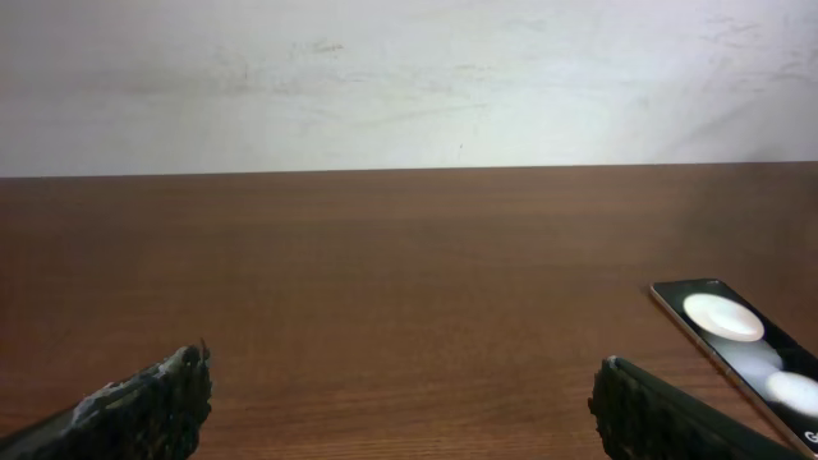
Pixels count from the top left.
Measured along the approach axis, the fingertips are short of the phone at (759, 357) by 16.5 cm.
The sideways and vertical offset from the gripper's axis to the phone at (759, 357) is 26.4 cm right and 14.9 cm down.
